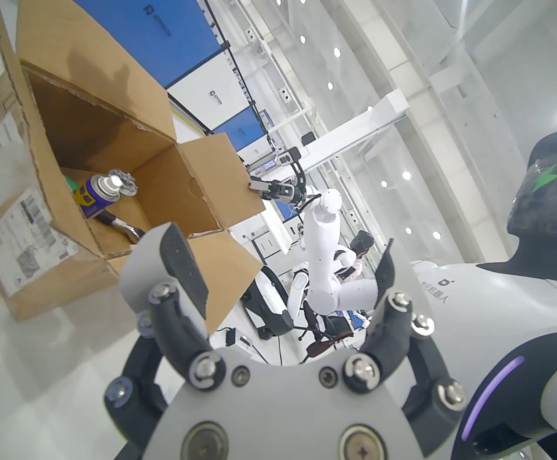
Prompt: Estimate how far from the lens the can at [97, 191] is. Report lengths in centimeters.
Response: Close to 29.9 centimeters.

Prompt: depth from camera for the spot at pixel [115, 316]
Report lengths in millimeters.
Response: Around 309 millimeters.

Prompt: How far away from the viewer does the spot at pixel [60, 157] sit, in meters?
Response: The depth is 0.341 meters.

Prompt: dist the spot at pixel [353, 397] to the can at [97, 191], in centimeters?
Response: I get 40.2 centimeters.

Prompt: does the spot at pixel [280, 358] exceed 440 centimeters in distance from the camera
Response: No.

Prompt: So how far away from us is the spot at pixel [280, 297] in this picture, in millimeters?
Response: Close to 2170 millimeters.

